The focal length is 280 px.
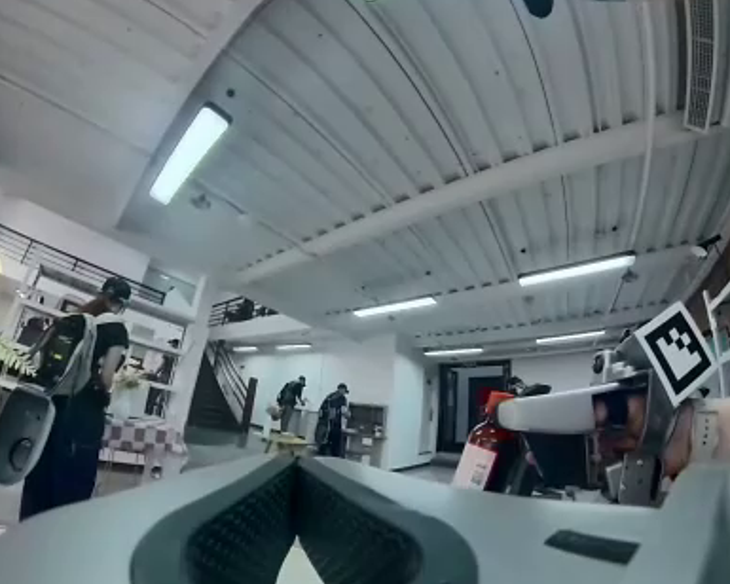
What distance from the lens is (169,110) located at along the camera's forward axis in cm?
146.5

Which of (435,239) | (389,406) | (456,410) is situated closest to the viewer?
(435,239)

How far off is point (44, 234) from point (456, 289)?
8.489m

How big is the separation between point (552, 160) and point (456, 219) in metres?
1.071

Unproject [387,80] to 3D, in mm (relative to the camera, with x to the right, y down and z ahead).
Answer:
(194, -1342, 1626)

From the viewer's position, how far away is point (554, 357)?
5285mm

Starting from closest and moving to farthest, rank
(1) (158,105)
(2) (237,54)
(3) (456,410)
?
(2) (237,54), (1) (158,105), (3) (456,410)

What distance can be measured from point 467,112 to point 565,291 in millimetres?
3242

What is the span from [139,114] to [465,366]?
6.522 metres

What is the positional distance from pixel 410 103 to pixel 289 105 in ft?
2.712

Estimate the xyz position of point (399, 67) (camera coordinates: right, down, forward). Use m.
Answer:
(0.264, -1.379, 1.546)

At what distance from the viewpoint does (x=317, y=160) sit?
2.240 m

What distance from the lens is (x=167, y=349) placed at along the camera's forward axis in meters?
2.797

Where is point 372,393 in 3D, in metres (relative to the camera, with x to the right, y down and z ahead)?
(0.171, 1.802, 4.966)

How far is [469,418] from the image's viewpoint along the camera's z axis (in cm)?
547.2

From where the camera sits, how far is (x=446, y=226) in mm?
2960

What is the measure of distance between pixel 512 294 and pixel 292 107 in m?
3.532

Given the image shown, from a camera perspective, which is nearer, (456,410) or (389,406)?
(389,406)

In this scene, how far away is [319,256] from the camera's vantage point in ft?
10.723

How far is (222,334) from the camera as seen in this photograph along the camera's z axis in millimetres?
5234

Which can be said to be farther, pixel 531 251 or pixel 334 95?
pixel 531 251

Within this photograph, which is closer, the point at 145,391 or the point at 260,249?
the point at 145,391

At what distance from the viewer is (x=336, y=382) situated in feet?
17.267
